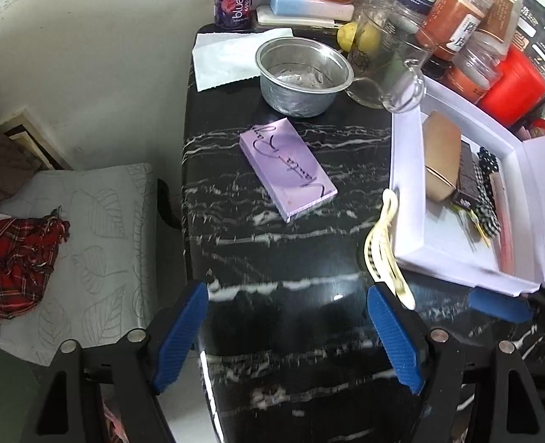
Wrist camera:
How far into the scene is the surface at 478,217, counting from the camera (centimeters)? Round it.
Approximately 22 centimeters.

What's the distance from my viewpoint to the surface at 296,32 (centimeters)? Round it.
I'd estimate 30 centimeters.

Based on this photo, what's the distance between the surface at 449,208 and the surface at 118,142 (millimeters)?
I get 687 millimeters.

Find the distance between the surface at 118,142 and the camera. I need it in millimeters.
I'd say 543 millimeters.

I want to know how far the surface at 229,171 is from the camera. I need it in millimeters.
225 millimeters from the camera.

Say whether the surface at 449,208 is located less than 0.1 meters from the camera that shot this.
Nope

